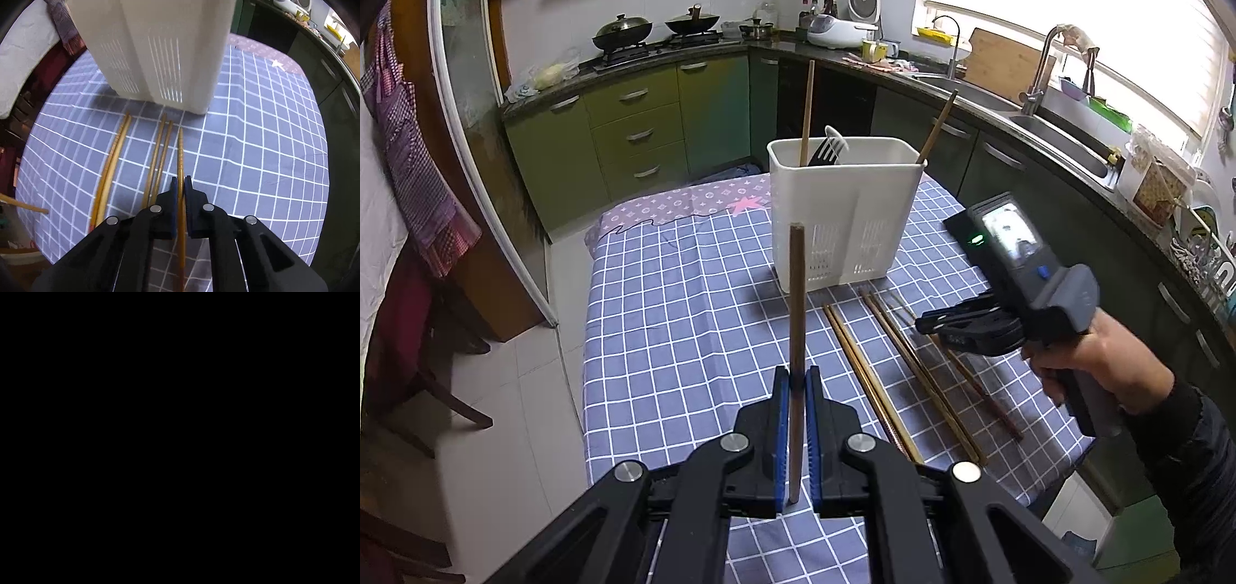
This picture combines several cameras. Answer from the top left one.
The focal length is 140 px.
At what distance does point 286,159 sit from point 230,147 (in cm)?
8.2

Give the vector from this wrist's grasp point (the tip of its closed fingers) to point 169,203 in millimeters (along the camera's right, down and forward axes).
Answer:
(-7, -2, -47)

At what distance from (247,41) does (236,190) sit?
0.334 metres

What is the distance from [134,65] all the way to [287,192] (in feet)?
0.714

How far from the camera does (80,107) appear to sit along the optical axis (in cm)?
18.0

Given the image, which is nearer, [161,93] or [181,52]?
[181,52]

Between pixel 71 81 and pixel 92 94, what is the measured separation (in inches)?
4.31

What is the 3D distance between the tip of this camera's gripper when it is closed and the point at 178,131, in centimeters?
6.1

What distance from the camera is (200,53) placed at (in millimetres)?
78

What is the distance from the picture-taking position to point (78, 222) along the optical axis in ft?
0.399

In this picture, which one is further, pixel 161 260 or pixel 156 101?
pixel 156 101

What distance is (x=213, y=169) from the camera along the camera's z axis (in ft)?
0.454

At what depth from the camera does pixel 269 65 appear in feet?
0.645

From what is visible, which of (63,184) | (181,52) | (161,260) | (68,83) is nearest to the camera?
(181,52)

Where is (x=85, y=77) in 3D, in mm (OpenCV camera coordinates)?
(-190, -145, 207)

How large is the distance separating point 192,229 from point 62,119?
0.844ft

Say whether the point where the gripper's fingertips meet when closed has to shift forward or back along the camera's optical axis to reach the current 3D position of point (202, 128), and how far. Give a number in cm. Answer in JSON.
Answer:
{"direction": "forward", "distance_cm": 2.4}

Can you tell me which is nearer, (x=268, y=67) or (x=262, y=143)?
(x=262, y=143)

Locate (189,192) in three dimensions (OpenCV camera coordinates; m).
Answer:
(0.007, 0.031, 0.092)

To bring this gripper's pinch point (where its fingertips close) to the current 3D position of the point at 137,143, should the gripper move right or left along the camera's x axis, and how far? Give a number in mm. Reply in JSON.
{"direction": "left", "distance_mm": 47}

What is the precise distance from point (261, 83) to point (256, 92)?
3.2cm

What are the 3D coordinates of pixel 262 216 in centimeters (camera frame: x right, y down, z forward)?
(9.2, 7.5, 11.8)

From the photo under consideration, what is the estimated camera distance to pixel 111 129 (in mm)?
160

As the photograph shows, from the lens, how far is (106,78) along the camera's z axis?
139 millimetres

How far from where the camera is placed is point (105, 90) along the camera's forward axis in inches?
7.31

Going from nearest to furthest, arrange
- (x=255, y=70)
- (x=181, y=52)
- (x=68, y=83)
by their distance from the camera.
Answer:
(x=181, y=52) → (x=255, y=70) → (x=68, y=83)

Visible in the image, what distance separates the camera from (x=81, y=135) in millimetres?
161
